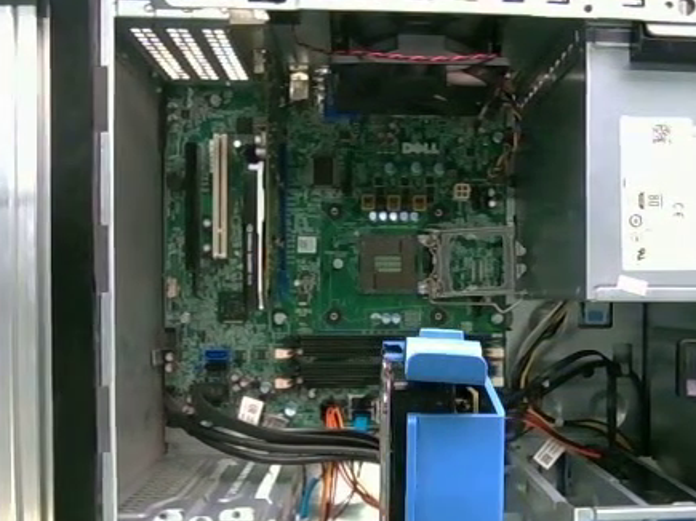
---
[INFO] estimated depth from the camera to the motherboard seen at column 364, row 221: 0.457 metres
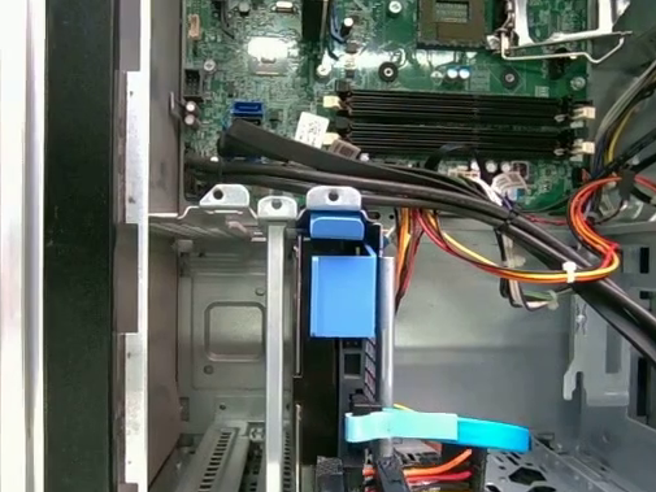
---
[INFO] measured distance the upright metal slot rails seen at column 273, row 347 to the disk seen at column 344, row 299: 0.028 metres
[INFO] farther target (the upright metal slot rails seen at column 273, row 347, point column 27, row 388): point column 27, row 388
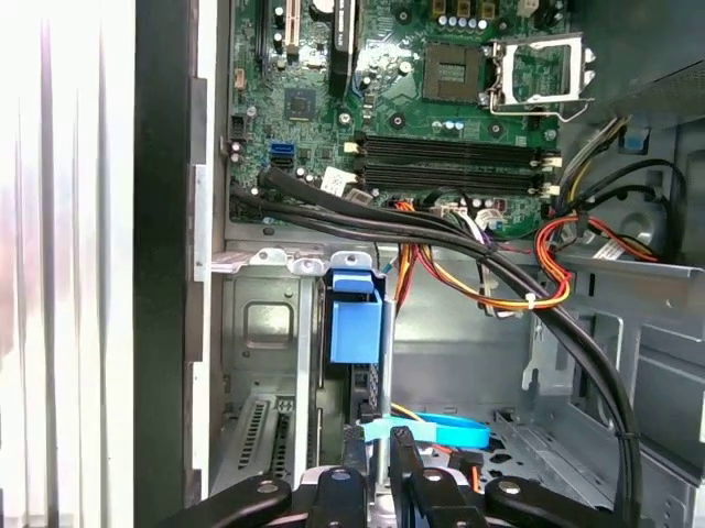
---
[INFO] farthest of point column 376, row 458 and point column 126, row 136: point column 126, row 136
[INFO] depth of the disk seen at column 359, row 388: 0.194 metres
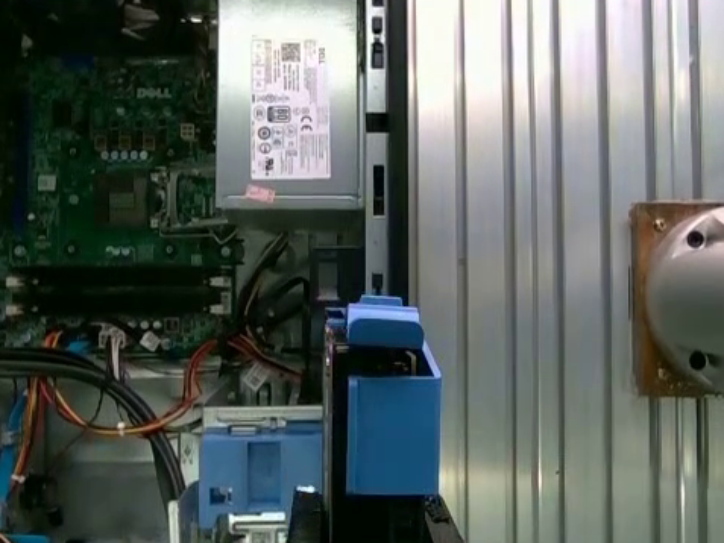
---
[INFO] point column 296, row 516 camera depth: 0.135 metres
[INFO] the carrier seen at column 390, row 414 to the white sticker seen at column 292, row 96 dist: 0.235 metres
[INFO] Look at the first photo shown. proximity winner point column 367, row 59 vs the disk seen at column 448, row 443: the disk seen at column 448, row 443
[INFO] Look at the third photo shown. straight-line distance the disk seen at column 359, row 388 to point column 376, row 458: 0.036 metres
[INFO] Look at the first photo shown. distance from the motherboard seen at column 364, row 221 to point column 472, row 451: 0.338 metres
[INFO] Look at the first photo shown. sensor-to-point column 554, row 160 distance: 0.366 metres
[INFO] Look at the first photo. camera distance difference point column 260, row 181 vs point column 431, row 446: 0.262 metres
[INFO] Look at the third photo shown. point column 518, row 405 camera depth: 0.364 metres
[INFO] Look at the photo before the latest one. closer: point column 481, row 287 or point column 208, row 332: point column 208, row 332
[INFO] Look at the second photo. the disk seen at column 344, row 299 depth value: 0.163 metres
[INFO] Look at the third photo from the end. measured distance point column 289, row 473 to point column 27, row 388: 0.221 metres
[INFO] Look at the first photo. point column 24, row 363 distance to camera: 0.473 metres
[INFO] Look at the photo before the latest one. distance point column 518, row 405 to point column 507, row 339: 0.058 metres
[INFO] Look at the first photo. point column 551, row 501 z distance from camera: 0.326 metres
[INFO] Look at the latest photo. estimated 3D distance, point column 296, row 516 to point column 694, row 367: 0.423 metres
